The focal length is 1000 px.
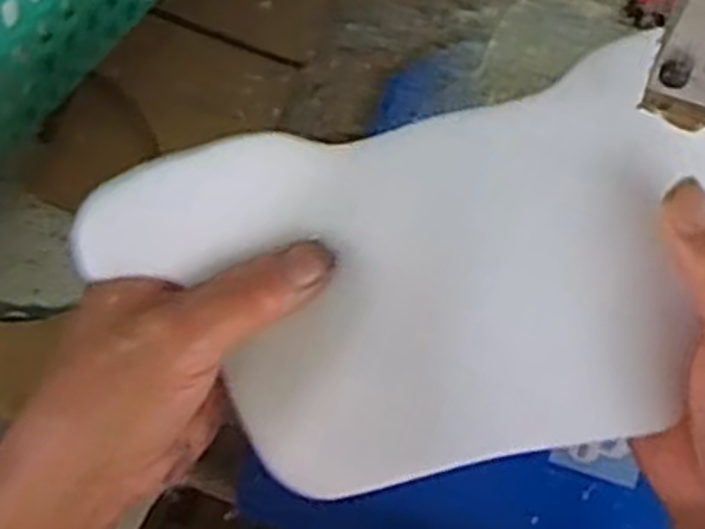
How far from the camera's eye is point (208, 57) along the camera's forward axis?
56.9cm

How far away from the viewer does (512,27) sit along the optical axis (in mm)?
581

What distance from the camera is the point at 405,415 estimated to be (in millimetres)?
354

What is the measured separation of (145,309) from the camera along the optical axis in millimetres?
337

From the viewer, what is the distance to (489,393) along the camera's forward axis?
35.3cm

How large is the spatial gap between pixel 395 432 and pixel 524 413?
46 mm

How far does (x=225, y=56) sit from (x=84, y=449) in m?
0.30

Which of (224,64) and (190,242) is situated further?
(224,64)

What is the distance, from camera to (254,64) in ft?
1.90

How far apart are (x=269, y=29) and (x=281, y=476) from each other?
30.9 cm

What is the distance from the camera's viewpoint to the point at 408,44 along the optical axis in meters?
0.58

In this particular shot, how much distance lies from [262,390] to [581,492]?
0.22m

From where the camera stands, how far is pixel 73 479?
33.5 centimetres

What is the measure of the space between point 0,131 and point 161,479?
0.18 meters

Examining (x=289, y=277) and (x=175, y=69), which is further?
(x=175, y=69)

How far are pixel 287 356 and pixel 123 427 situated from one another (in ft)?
0.20

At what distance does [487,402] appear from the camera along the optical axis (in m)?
0.35

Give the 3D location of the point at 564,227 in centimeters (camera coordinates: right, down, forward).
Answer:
(7.4, -1.3, 34.9)

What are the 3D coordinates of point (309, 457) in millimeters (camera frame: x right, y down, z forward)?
(-15, 69, 355)

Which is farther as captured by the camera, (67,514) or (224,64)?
(224,64)

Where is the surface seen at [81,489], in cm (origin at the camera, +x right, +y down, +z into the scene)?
(-9.2, 7.6, 33.7)
